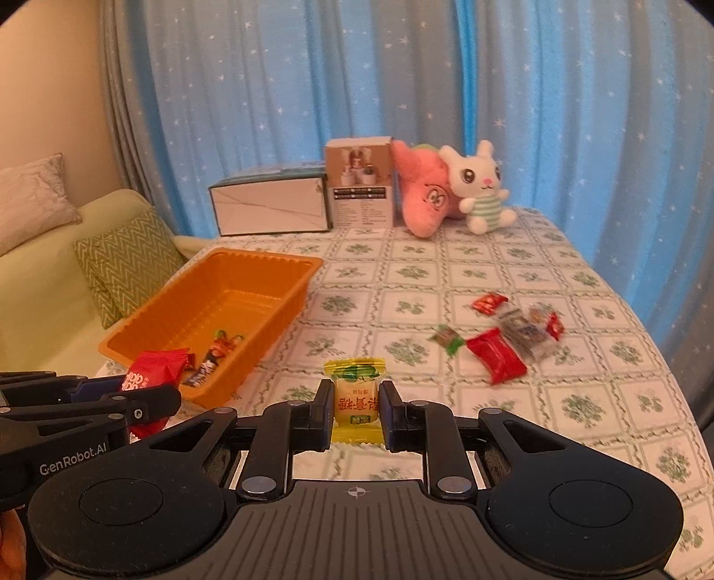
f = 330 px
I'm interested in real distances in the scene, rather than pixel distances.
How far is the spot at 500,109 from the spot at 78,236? About 58.8 inches
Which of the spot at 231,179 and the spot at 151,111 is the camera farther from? The spot at 151,111
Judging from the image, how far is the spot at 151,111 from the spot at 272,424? About 62.6 inches
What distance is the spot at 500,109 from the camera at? About 25.2 inches
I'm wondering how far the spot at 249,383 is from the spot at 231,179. About 21.2 inches
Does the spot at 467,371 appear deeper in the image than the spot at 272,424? Yes
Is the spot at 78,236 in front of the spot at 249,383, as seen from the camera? No
